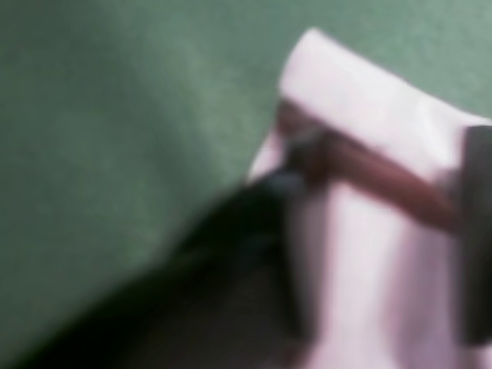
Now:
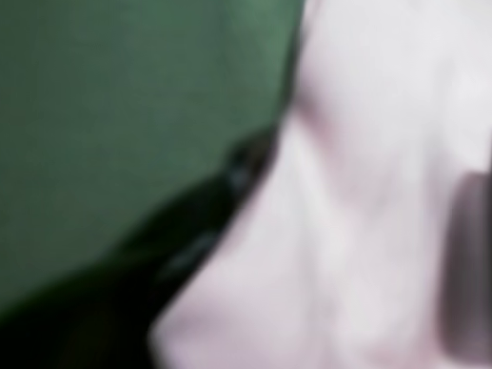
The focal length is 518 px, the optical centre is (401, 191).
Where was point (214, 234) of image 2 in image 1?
on the gripper
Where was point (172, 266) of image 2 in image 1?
on the gripper
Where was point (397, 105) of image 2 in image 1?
out of view
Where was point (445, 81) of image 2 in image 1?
out of view
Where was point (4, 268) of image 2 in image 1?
out of view
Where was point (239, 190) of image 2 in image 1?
on the gripper
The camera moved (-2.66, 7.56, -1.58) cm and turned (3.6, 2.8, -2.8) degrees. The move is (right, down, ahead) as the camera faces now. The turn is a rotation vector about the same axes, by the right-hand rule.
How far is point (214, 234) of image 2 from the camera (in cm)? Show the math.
In image 1: it moves with the camera, so can't triangulate
Depth ≈ 8.1 cm
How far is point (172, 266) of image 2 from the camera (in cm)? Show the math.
In image 1: it moves with the camera, so can't triangulate
Depth ≈ 7.4 cm
